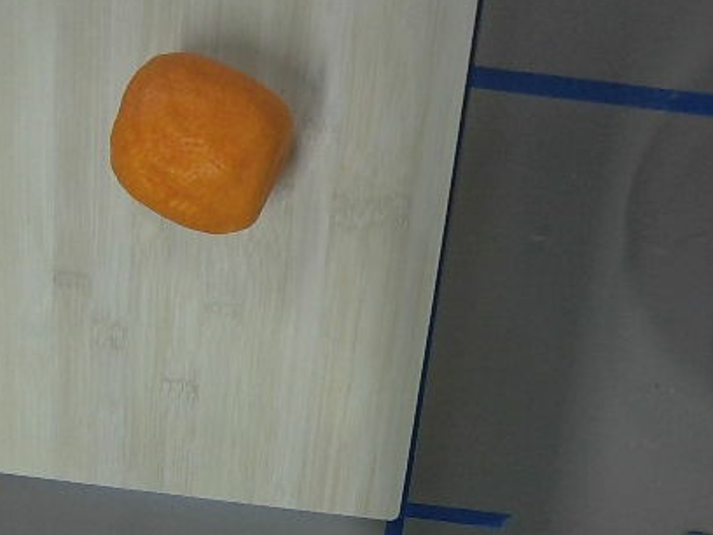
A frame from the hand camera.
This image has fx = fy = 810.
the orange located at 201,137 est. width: 6.8 centimetres
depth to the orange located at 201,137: 31.7 centimetres
